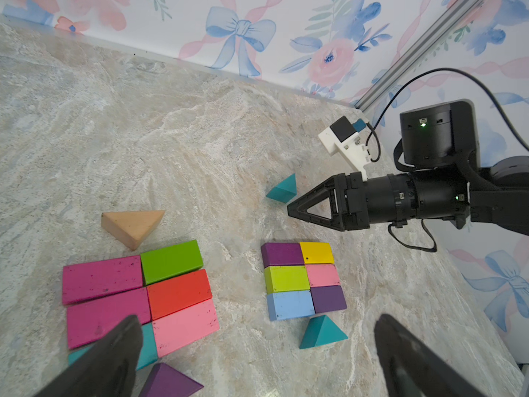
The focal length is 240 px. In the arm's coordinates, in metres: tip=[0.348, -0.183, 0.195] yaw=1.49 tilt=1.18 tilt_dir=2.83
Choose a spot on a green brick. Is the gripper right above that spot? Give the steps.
Green brick: pixel (174, 260)
Where the gripper would land: (166, 358)
Gap right in the image ≈ -0.010 m (measured parallel to the ground, though from here the point appears right of the landing spot)
Gap up in the image ≈ 0.079 m
Image right, in the arm's axes = (cos(yaw), sin(yaw)) = (cos(1.49), sin(1.49)) = (0.081, 0.997)
Image up, in the arm's axes = (-sin(yaw), cos(yaw)) = (-0.997, 0.081)
Move = gap right × image right + gap up × image up = -0.010 × (0.081, 0.997) + 0.079 × (-0.997, 0.081) = (-0.080, -0.004) m
New position = tip + move = (0.348, -0.183) + (-0.080, -0.004) = (0.268, -0.187) m
Length of the move = √((-0.080)² + (-0.004)²) = 0.080 m
Lined up (within 0.02 m)? 0.080 ≥ 0.02, so no
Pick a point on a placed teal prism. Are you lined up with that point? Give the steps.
Placed teal prism: pixel (322, 333)
Where the gripper would land: (166, 358)
Gap right in the image ≈ 0.169 m
Gap up in the image ≈ 0.028 m
Image right, in the arm's axes = (cos(yaw), sin(yaw)) = (cos(1.49), sin(1.49)) = (0.081, 0.997)
Image up, in the arm's axes = (-sin(yaw), cos(yaw)) = (-0.997, 0.081)
Move = gap right × image right + gap up × image up = 0.169 × (0.081, 0.997) + 0.028 × (-0.997, 0.081) = (-0.014, 0.171) m
New position = tip + move = (0.348, -0.183) + (-0.014, 0.171) = (0.334, -0.012) m
Length of the move = √((-0.014)² + 0.171²) = 0.172 m
Lined up (within 0.02 m)? 0.172 ≥ 0.02, so no
